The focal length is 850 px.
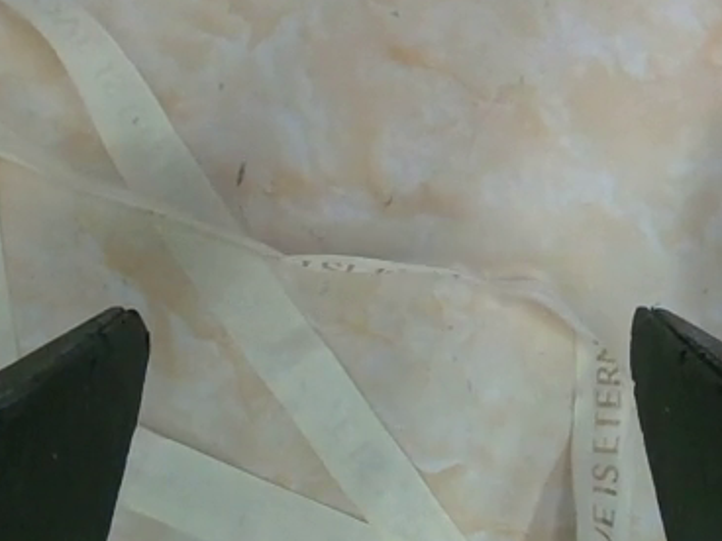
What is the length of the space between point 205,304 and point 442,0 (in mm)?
154

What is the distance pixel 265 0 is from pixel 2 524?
10.11 inches

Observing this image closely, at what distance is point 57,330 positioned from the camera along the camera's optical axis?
0.927 feet

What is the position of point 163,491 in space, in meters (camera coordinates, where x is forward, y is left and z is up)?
(0.282, 0.064, -0.071)

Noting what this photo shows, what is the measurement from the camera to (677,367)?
0.124 metres

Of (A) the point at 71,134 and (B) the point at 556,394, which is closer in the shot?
(A) the point at 71,134

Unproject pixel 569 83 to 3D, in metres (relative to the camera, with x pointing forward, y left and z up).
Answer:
(0.343, -0.086, 0.077)

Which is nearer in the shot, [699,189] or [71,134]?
[71,134]

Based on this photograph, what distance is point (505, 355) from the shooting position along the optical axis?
0.316m

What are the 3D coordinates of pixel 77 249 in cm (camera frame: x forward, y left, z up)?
(28.8, 9.5, 0.7)

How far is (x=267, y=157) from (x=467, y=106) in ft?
0.271

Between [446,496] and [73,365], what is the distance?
208mm

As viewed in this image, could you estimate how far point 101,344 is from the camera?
128 mm

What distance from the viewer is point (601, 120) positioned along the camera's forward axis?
34.3 cm

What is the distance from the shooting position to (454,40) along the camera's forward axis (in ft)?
1.095

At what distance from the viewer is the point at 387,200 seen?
0.316 meters

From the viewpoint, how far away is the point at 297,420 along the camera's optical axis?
0.968ft

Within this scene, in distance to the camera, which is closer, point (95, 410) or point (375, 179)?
point (95, 410)

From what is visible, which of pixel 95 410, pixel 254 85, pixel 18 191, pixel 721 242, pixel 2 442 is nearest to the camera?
pixel 2 442

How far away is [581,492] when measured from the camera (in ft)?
1.029

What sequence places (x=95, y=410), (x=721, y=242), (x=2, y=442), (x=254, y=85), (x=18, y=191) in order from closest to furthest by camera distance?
(x=2, y=442) < (x=95, y=410) < (x=18, y=191) < (x=254, y=85) < (x=721, y=242)

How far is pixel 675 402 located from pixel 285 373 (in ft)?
0.613

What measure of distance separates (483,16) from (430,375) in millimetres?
147
